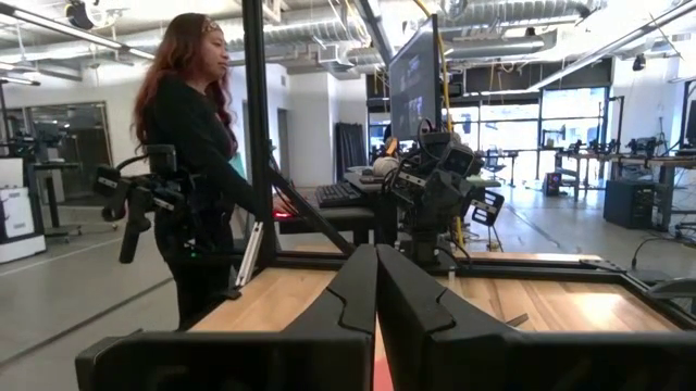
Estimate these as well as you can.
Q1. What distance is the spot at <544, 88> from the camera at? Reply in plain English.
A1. Measured from the camera, the spot at <544, 88> is 502 centimetres away.

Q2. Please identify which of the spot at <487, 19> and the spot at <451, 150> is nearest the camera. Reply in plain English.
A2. Checking the spot at <487, 19> against the spot at <451, 150>, the one with less depth is the spot at <451, 150>.

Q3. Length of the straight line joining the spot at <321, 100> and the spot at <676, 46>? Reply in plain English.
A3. The spot at <321, 100> and the spot at <676, 46> sit about 463 centimetres from each other.

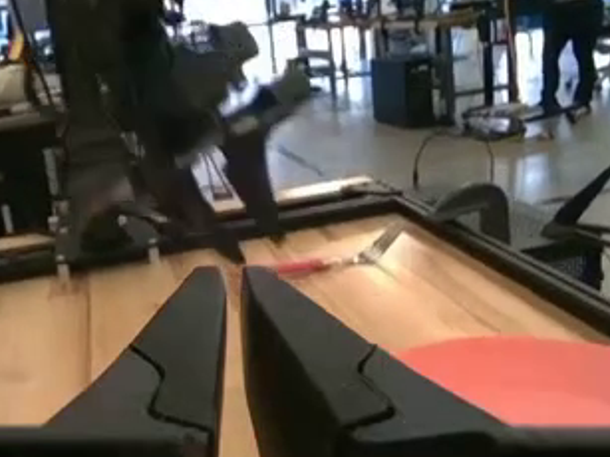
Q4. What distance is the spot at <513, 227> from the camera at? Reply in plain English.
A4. Measured from the camera, the spot at <513, 227> is 127 centimetres away.

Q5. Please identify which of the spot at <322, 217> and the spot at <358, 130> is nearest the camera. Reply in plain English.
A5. Checking the spot at <322, 217> against the spot at <358, 130>, the one with less depth is the spot at <322, 217>.

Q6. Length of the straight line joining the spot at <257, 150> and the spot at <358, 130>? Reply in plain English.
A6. The spot at <257, 150> and the spot at <358, 130> sit about 489 centimetres from each other.

